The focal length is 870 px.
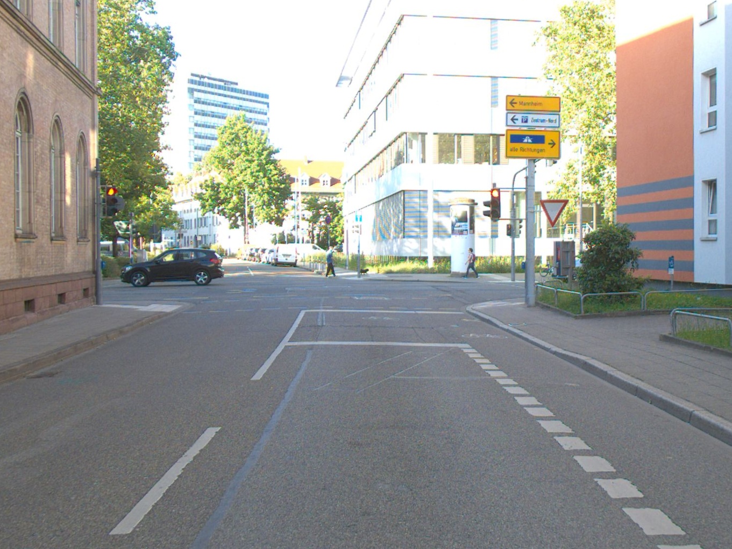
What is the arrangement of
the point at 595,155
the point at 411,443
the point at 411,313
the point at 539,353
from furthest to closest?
the point at 595,155
the point at 411,313
the point at 539,353
the point at 411,443

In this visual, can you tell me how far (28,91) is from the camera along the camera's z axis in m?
18.7

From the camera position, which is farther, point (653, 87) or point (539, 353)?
point (653, 87)

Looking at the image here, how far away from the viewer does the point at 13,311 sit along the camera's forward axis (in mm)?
17375

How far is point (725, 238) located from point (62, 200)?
16800mm

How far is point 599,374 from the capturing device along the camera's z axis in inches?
449

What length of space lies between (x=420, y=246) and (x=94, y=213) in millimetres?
34807

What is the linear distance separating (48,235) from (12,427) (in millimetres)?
12846

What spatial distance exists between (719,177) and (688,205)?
73.0 inches

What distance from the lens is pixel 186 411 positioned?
870 cm

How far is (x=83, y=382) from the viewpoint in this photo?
1153cm

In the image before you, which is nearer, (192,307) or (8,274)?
(8,274)

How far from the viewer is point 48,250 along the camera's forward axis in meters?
20.4

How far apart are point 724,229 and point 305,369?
578 inches

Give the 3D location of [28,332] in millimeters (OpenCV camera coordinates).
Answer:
(-6362, 1032, 16984)

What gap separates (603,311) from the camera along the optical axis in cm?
1938

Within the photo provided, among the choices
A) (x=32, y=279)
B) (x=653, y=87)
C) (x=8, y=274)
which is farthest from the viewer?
(x=653, y=87)

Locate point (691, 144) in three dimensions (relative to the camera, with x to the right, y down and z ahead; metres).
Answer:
(9.07, -3.44, 23.56)

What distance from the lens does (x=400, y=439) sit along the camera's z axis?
7.24m

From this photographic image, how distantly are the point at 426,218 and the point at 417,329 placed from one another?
41269mm

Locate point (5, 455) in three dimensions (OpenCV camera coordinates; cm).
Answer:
(-286, 137, 717)

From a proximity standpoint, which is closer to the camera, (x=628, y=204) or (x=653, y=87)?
(x=653, y=87)

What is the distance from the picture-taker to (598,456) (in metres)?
6.65
